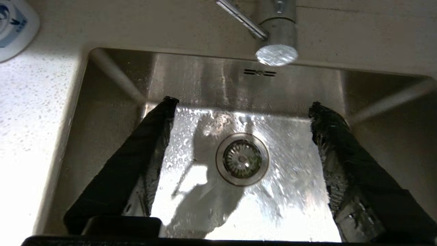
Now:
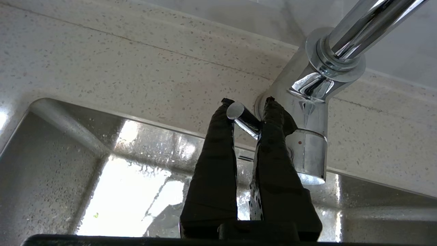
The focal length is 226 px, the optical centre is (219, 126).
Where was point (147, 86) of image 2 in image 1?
[164, 25]
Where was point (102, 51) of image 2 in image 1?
[127, 5]
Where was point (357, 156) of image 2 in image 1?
[336, 49]
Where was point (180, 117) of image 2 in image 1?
[193, 42]
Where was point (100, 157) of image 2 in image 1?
[139, 102]
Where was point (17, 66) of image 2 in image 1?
[74, 27]
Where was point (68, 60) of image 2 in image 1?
[105, 17]
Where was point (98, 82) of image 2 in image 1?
[129, 28]
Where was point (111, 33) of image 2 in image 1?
out of view
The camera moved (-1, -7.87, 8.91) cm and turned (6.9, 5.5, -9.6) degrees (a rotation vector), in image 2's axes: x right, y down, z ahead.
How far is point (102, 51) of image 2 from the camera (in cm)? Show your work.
In image 1: (127, 5)
Lens distortion: small
With the camera's turn undone = (127, 5) rotated by (-6.9, -5.5, 9.6) degrees = (126, 19)
Parallax in y = 19 - 51 = -32 px
Pixels from centre = 19 - 126 = -107 px
Depth = (focal length · move down - pixels from centre · move ahead) / parallax = (226 · (-7.87) - (-107) · 8.91) / (-32) = (-1778.62 - (-953.37)) / (-32) = -825.25 / (-32) = 25.8 cm
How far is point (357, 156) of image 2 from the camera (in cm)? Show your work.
In image 1: (336, 49)
Lens distortion: small
With the camera's turn undone = (336, 49) rotated by (-6.9, -5.5, 9.6) degrees = (315, 98)
Parallax in y = 98 - 156 = -58 px
Pixels from centre = 98 - 126 = -28 px
Depth = (focal length · move down - pixels from centre · move ahead) / parallax = (226 · (-7.87) - (-28) · 8.91) / (-58) = (-1778.62 - (-249.48)) / (-58) = -1529.14 / (-58) = 26.4 cm
